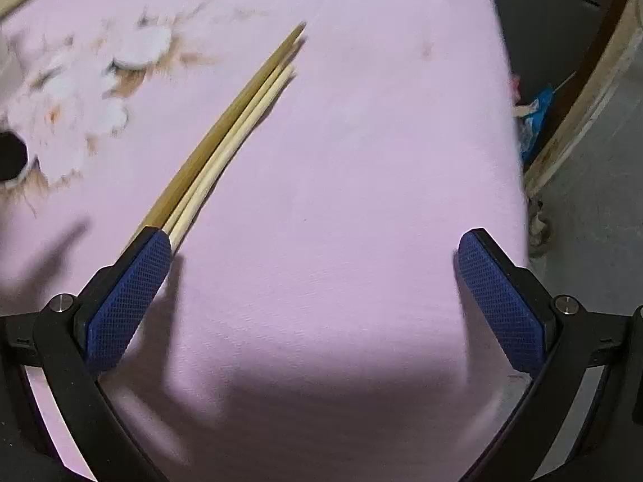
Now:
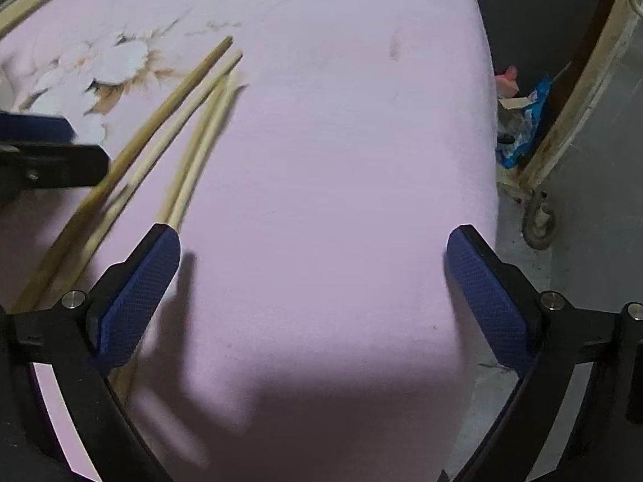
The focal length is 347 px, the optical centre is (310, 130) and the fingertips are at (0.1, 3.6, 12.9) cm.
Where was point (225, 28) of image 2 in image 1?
[253, 16]
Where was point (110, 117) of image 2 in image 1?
[131, 101]
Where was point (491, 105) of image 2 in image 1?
[510, 111]
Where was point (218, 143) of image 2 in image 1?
[249, 136]
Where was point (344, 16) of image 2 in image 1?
[372, 13]
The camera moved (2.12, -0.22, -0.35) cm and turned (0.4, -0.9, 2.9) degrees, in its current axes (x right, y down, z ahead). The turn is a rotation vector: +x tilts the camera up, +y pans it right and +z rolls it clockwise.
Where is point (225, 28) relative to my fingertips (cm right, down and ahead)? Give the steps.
Same point in image 1: (253, 16)
Lens distortion: small
Corrected for the turn = (253, 16) rotated by (-0.4, 0.9, -2.9) degrees = (253, 22)
Disparity in x = 253 - 225 = 28 px
Pixels from centre = 253 - 310 = -57 px
Depth = (focal length · move right - pixels from centre · move ahead) / disparity = (347 · 2.12 - (-57) · (-0.35)) / 28 = (735.64 - 19.95) / 28 = 715.69 / 28 = 25.6 cm
Right of the camera ≈ -6.6 cm
Down from the camera ≈ -7.9 cm
Offset = (right, down, depth) - fingertips = (-6.6, -7.9, 25.6) - (0.1, 3.6, 12.9) = (-6.7, -11.5, 12.7) cm
Is that point where the fingertips would close? no
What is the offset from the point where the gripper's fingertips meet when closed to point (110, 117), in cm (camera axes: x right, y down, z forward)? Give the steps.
Same point in image 1: (131, 101)
Lens distortion: too large to triangulate
Depth ≈ 18.8 cm
Right of the camera ≈ -12.3 cm
Down from the camera ≈ -0.8 cm
Offset = (right, down, depth) - fingertips = (-12.3, -0.8, 18.8) - (0.1, 3.6, 12.9) = (-12.4, -4.4, 5.9) cm
Is that point where the fingertips would close? no
